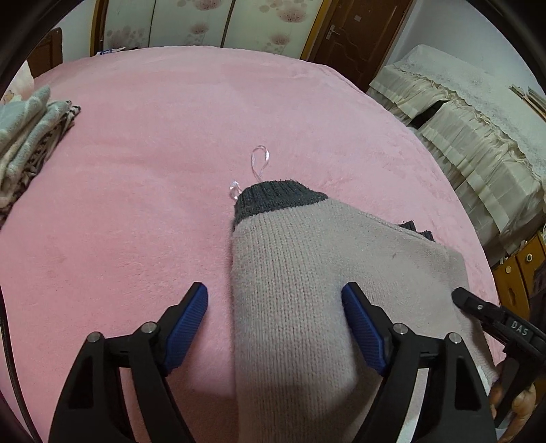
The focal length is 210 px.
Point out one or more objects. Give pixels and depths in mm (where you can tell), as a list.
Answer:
- small folded knit sweater [307,273]: 108 mm
- dark grey ribbed cuff [276,198]: 143 mm
- covered sofa [461,119]
- pink bed cover [137,170]: 171 mm

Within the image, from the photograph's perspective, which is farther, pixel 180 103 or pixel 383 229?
pixel 180 103

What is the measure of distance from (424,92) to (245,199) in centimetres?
141.8

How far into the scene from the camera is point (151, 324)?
7.0 cm

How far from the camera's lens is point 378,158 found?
1.010ft

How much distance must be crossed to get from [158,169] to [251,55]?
94.7cm

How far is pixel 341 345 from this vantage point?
84 millimetres

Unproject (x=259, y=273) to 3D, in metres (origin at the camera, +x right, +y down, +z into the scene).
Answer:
(-0.006, 0.022, 0.108)

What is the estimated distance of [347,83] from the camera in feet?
2.401

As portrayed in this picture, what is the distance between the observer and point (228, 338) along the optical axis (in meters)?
0.113

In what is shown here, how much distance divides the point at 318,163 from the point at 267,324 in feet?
0.680

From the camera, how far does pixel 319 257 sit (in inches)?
4.68

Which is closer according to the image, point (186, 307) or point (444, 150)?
point (186, 307)

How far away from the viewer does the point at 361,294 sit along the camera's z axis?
0.320 feet

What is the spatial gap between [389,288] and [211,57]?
89.2 cm

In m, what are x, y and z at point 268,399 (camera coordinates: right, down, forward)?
(-0.001, 0.073, 0.070)

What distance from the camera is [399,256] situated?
6.04 inches

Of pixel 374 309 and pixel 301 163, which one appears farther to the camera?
pixel 301 163
